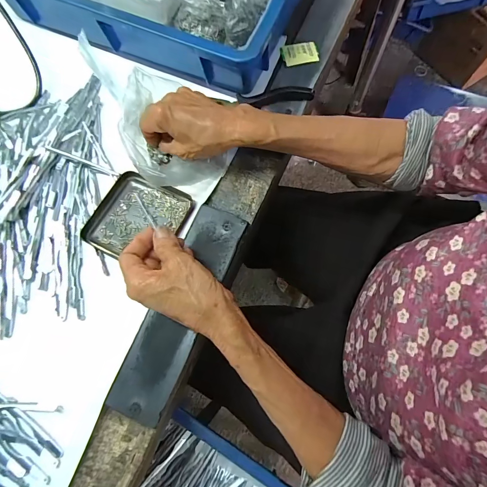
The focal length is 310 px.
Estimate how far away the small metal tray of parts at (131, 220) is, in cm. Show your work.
Endpoints: (164, 187), (116, 258)
Physical span ~ 9.6 cm
Apparent span = sqrt((164 - 116)**2 + (258 - 187)**2) = 86 px
Distance from the camera = focal length * physical span / apparent span = 310 * 9.6 / 86 = 34.6 cm
